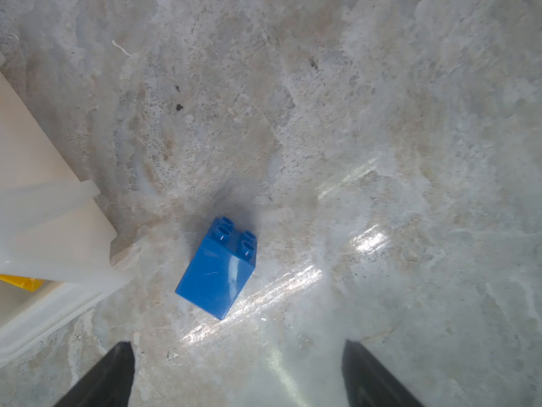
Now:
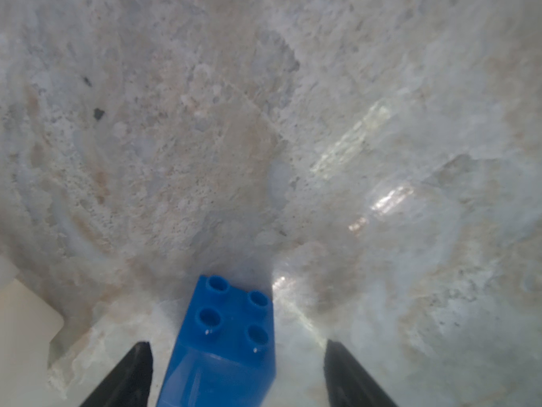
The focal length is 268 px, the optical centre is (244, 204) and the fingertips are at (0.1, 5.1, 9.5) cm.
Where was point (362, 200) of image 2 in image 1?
[318, 187]
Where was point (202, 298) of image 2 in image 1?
[218, 225]
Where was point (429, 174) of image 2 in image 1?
[355, 178]
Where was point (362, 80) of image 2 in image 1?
[325, 121]
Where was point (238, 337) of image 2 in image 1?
[237, 245]
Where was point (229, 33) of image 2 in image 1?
[261, 81]
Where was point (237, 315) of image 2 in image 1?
[237, 238]
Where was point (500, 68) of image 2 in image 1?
[393, 129]
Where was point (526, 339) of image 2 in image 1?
[403, 293]
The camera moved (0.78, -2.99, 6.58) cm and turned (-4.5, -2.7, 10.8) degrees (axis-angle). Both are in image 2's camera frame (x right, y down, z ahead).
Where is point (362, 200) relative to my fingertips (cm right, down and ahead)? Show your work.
Match in image 1: (318, 187)
Lens distortion: small
Corrected for the turn = (318, 187) rotated by (4.5, 2.7, -10.8) degrees = (326, 150)
Shift in y = 150 - 200 = -50 px
Pixels from centre = 150 - 204 = -54 px
Depth = (focal length * move down - pixels from centre * move ahead) / shift = (268 * (-2.99) - (-54) * 6.58) / (-50) = (-801.32 - (-355.32)) / (-50) = -446 / (-50) = 8.9 cm
Right of the camera = (x - centre x) * depth / focal length = (362 - 244) * 8.9 / 268 = 3.9 cm
Down from the camera = (y - centre y) * depth / focal length = (200 - 204) * 8.9 / 268 = -0.1 cm
Offset = (right, down, depth) - fingertips = (3.9, -0.1, 8.9) - (0.1, 5.1, 9.5) = (3.8, -5.2, -0.6) cm
Is that point where the fingertips would close? no
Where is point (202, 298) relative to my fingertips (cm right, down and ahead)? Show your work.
Match in image 1: (218, 225)
Lens distortion: small
Corrected for the turn = (218, 225) rotated by (4.5, 2.7, -10.8) degrees = (233, 207)
Shift in y = 207 - 298 = -91 px
Pixels from centre = 207 - 204 = 3 px
Depth = (focal length * move down - pixels from centre * move ahead) / shift = (268 * (-2.99) - 3 * 6.58) / (-91) = (-801.32 - 19.74) / (-91) = -821.06 / (-91) = 9.0 cm
Right of the camera ≈ -1.4 cm
Down from the camera ≈ 2.9 cm
Offset = (right, down, depth) - fingertips = (-1.4, 2.9, 9.0) - (0.1, 5.1, 9.5) = (-1.5, -2.2, -0.5) cm
Is that point where the fingertips would close? no
